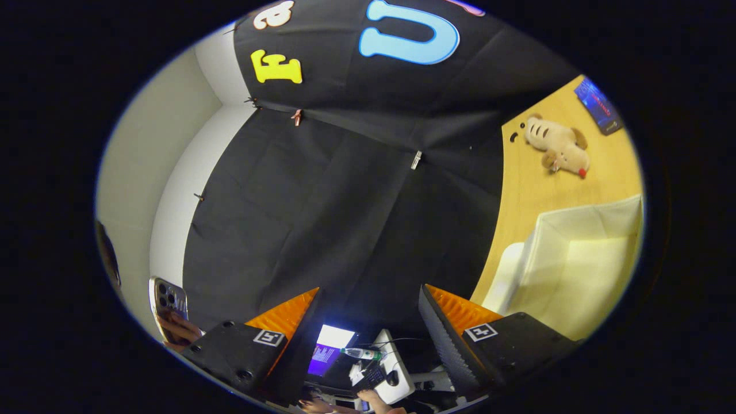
the light wood-tone tabletop located at (529, 179) vs the surface at (267, 305) closest ... The light wood-tone tabletop located at (529, 179)
the surface at (473, 98) depth (from camera) ... 20 in
which farther the surface at (260, 227) or the surface at (518, 206) ... The surface at (260, 227)
